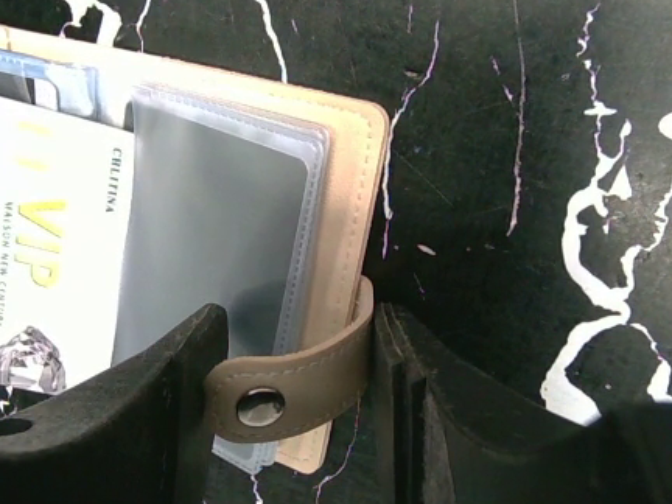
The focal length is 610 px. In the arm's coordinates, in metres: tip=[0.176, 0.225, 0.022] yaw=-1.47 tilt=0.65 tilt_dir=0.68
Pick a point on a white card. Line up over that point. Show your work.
White card: at (21, 293)
Where the gripper would land: (297, 314)
Offset right in the picture ~ -0.082 m
Offset up in the picture ~ -0.006 m (measured in the arm's xy plane; from this camera angle, the point appears above the landing spot)
Picture right, in the arm's axes = (cos(yaw), sin(yaw)) = (cos(-1.47), sin(-1.47)) = (0.101, -0.995)
Picture up, in the arm's axes = (-sin(yaw), cos(yaw)) = (0.995, 0.101)
Move = offset right * picture right + offset up * picture up = -0.082 * (0.101, -0.995) + (-0.006) * (0.995, 0.101) = (-0.014, 0.081) m
Goal = tip + move = (0.176, 0.225) + (-0.014, 0.081) = (0.162, 0.306) m
Length of the move = sqrt((-0.014)**2 + 0.081**2) = 0.082 m
Lined up already (within 0.02 m)? 0.082 >= 0.02, so no
